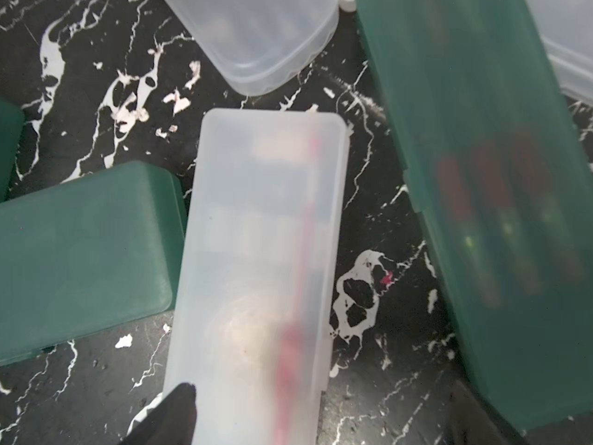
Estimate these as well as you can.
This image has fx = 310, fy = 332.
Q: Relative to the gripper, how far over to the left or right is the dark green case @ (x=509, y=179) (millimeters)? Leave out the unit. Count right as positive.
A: +81
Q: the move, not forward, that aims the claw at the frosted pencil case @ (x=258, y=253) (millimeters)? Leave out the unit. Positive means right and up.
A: [-29, +16]
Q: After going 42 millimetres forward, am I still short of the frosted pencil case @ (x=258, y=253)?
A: yes
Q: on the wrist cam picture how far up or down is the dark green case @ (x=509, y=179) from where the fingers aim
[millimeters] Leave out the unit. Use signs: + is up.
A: +41
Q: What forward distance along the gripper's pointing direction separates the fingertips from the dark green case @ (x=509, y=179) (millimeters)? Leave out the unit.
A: 68
